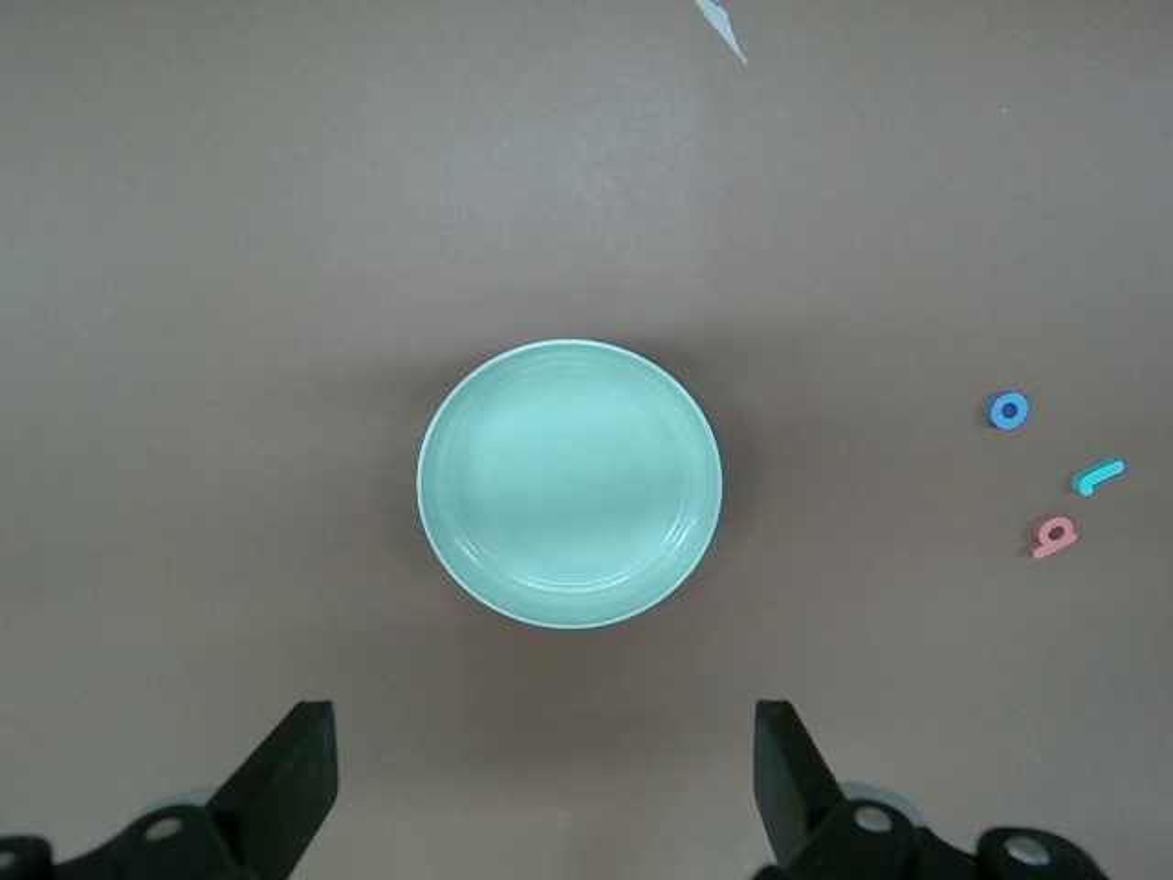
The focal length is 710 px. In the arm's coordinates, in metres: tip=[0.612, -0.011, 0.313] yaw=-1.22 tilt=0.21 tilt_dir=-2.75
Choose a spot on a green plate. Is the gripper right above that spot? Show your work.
Green plate: pixel (569, 481)
Going straight down, the gripper lands at: (571, 401)
Offset right in the picture ~ -0.003 m
Offset up in the picture ~ -0.054 m
Picture right, in the arm's axes = (cos(yaw), sin(yaw)) = (cos(-1.22), sin(-1.22)) = (0.344, -0.939)
Picture up, in the arm's axes = (-sin(yaw), cos(yaw)) = (0.939, 0.344)
Move = offset right * picture right + offset up * picture up = -0.003 * (0.344, -0.939) + (-0.054) * (0.939, 0.344) = (-0.052, -0.016) m
Target = tip + move = (0.612, -0.011) + (-0.052, -0.016) = (0.560, -0.027) m
Distance to move = sqrt((-0.052)**2 + (-0.016)**2) = 0.054 m
Lined up (within 0.02 m)? 0.054 >= 0.02, so no
